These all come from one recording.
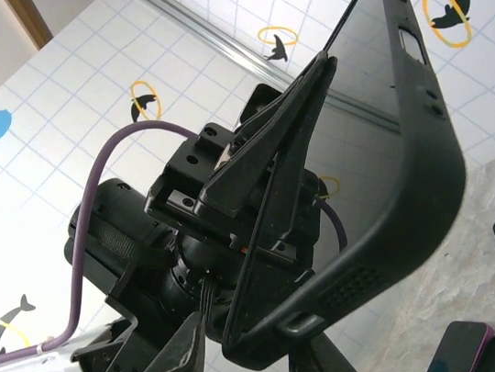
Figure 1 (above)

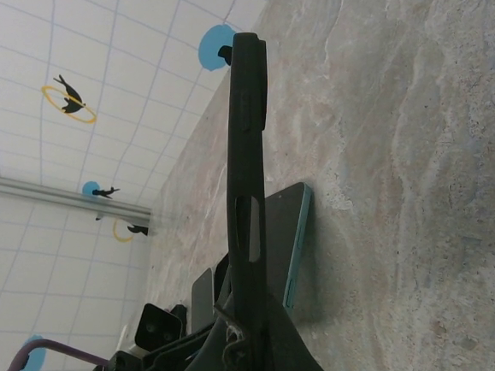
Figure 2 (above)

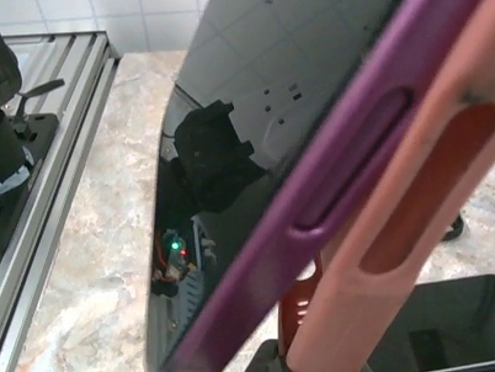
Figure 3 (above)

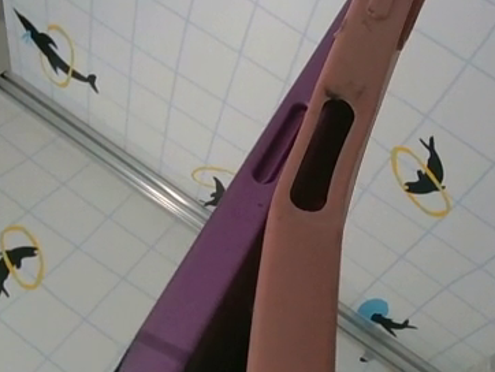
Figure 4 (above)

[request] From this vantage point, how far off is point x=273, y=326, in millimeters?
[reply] 65 mm
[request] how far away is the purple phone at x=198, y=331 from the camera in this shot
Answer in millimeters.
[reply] 76 mm
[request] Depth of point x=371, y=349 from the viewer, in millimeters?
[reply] 866 mm
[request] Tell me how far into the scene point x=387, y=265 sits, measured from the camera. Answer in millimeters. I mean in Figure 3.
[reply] 58 mm
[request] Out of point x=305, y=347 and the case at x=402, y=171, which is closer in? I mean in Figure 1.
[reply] the case at x=402, y=171
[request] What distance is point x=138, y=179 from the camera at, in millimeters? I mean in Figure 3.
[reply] 480 mm
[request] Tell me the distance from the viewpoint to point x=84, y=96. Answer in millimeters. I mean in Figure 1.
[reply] 810 mm
